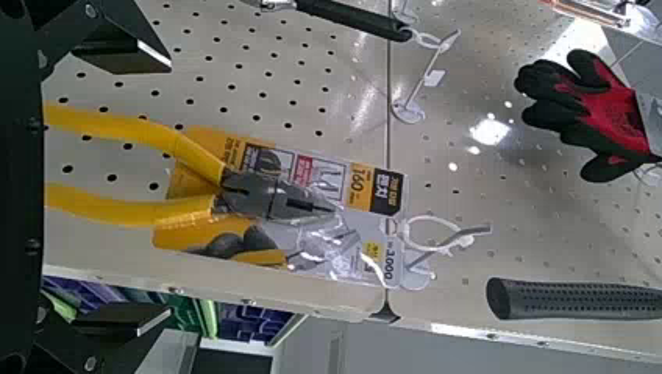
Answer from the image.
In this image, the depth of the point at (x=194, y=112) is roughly 11.3 inches.
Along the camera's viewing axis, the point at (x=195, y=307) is 14.3 inches out.
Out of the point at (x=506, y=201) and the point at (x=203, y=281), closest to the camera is the point at (x=203, y=281).
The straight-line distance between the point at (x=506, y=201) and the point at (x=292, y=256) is 9.9 inches.
